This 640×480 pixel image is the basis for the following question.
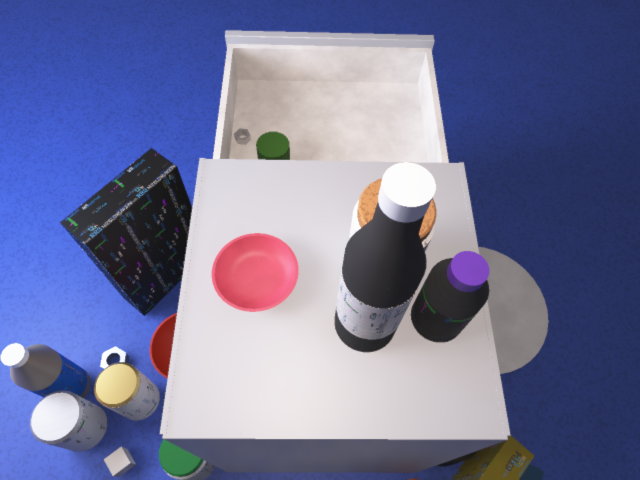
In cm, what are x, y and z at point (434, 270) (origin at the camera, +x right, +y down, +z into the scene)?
(9.6, 2.6, 42.1)

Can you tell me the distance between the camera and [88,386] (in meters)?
0.840

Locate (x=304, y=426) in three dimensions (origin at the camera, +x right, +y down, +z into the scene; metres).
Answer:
(-0.014, 0.163, 0.436)

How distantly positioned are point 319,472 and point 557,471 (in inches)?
15.06

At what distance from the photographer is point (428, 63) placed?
685 mm

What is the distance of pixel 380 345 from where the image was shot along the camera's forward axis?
457mm

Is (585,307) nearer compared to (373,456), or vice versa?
(373,456)

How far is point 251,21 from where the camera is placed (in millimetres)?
1299

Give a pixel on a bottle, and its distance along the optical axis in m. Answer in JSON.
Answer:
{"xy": [451, 296], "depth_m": 0.402}

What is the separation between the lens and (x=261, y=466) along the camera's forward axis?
68.8 centimetres

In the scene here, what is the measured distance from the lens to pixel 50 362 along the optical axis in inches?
28.46

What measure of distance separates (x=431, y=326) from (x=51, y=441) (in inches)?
22.83

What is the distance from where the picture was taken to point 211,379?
45.3 cm

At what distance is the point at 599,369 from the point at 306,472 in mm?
542

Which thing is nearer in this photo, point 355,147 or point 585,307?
point 355,147

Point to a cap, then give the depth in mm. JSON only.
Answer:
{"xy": [273, 146], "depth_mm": 646}

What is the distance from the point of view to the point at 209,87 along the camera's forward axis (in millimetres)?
1183

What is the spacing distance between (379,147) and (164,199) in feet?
1.079

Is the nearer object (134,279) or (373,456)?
(373,456)
